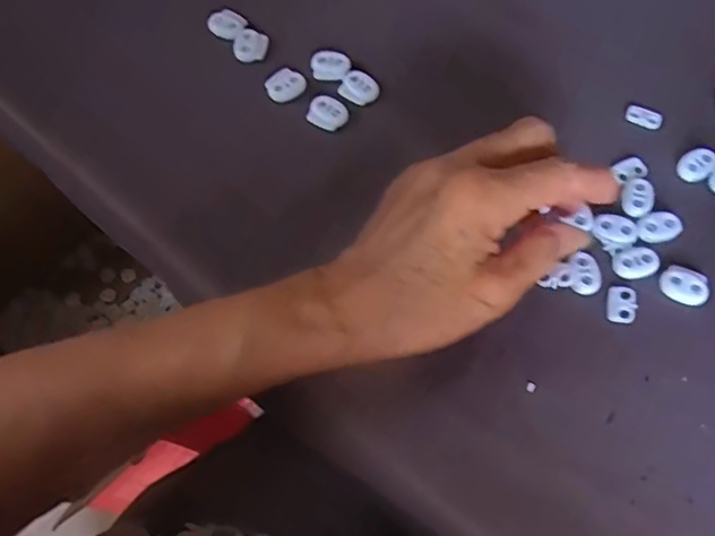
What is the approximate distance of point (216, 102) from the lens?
445 millimetres

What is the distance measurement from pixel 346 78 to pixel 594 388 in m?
0.218

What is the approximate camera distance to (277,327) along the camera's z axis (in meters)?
0.262

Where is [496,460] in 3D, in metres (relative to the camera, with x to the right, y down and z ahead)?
(0.063, 0.087, 0.290)

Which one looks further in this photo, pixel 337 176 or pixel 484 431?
pixel 337 176

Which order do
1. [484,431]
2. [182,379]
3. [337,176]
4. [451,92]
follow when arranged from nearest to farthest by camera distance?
[182,379] < [484,431] < [337,176] < [451,92]

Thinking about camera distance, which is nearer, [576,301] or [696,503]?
[696,503]

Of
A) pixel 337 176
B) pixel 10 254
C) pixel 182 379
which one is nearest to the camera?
pixel 182 379

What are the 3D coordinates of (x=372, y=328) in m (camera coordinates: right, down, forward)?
(0.006, 0.024, 0.259)

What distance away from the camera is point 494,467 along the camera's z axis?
29.0 cm

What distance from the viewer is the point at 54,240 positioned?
0.923m

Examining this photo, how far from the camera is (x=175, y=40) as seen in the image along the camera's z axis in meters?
0.416

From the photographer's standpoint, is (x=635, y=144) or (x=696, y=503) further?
(x=635, y=144)

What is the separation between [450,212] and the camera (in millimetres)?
254

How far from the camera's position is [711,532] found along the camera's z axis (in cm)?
27.6

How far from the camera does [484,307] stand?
0.263 meters

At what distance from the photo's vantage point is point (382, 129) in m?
0.369

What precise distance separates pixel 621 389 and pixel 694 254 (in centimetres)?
8.4

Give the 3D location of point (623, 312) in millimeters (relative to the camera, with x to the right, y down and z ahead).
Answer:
(131, 22, 316)

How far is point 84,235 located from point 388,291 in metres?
0.818

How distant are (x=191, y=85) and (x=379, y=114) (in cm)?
14.2

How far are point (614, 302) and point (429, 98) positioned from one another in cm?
16.1

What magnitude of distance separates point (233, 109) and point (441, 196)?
24.4cm
